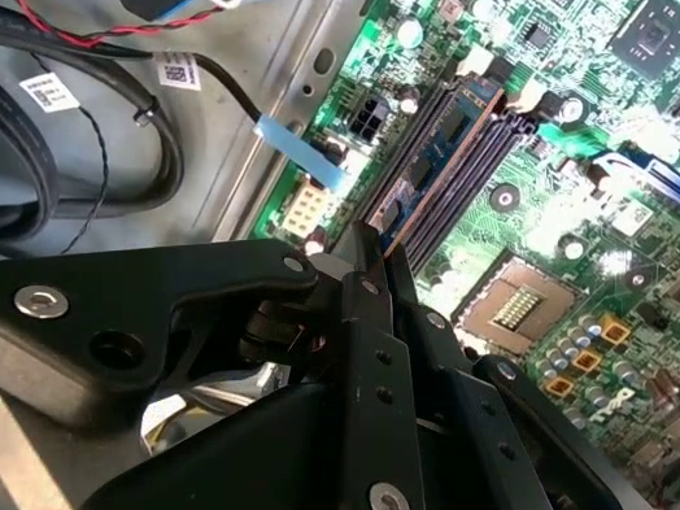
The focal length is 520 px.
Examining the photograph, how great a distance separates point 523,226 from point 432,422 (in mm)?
136

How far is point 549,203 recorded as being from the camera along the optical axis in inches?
7.98

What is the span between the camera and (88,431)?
6.5 centimetres

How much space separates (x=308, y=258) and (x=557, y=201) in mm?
122

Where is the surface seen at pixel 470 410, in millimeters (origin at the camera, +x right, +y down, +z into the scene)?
(22, 27, 87)

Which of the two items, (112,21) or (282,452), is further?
(112,21)

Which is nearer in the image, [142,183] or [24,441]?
[24,441]

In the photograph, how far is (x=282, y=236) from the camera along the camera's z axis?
21.0cm

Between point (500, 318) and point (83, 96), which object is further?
point (500, 318)

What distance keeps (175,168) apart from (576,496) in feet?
0.570

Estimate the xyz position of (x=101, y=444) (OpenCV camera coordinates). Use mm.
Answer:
(-31, 24, 66)

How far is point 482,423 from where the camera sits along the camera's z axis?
0.084 m

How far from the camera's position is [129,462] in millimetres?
65

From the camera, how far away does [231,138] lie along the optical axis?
0.672 feet

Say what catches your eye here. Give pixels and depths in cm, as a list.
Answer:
- ram (444, 157): 15.3 cm

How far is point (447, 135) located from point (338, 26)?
0.197 ft

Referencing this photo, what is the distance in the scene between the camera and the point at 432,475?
0.078m

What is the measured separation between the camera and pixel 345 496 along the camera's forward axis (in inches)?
2.34
